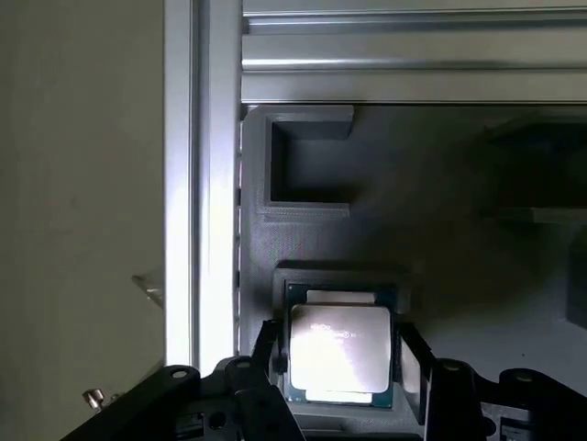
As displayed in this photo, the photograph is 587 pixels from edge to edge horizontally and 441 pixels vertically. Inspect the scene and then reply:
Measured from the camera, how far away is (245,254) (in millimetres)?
162

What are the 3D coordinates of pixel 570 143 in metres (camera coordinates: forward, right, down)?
(0.142, 0.110, -0.032)

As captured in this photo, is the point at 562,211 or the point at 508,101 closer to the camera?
the point at 562,211

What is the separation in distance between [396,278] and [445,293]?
2.4 cm

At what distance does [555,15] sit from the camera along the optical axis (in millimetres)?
151

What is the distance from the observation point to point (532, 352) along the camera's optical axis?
0.154 m

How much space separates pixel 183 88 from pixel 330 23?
72 mm

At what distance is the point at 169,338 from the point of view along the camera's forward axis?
172mm

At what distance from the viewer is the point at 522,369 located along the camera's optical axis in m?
0.099

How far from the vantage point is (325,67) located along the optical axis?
159mm

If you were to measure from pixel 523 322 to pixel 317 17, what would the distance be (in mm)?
160

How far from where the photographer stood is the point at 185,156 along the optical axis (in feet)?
0.542

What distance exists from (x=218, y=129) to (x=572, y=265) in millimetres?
163

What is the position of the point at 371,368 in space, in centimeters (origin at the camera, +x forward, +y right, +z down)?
(14.6, 3.2, 5.9)

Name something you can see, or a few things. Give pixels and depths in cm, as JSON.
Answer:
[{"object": "cpu", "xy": [339, 353], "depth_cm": 14.7}]

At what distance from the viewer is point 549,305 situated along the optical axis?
0.152m
